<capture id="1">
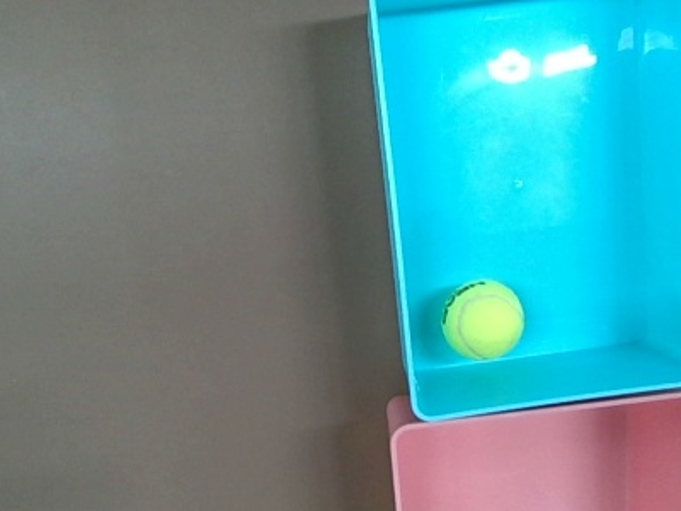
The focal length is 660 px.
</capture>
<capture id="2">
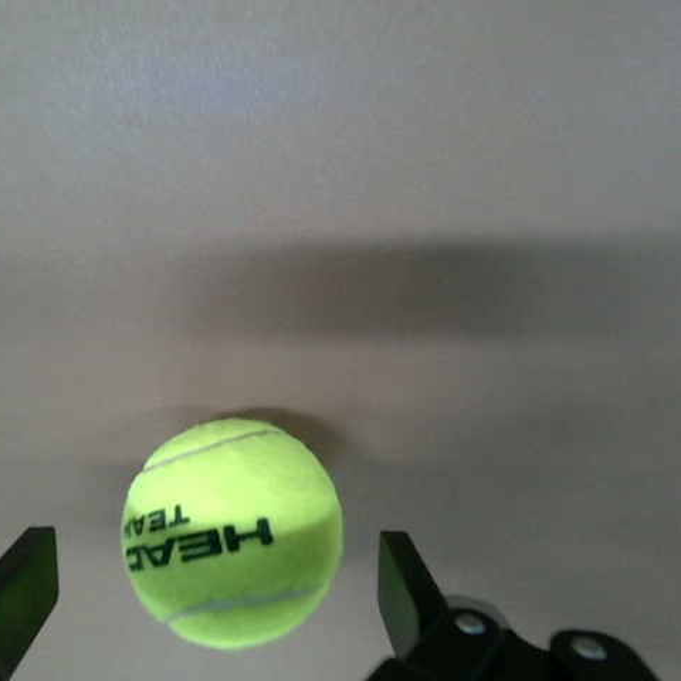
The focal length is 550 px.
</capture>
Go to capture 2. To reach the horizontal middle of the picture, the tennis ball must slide right.
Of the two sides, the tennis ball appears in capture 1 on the right.
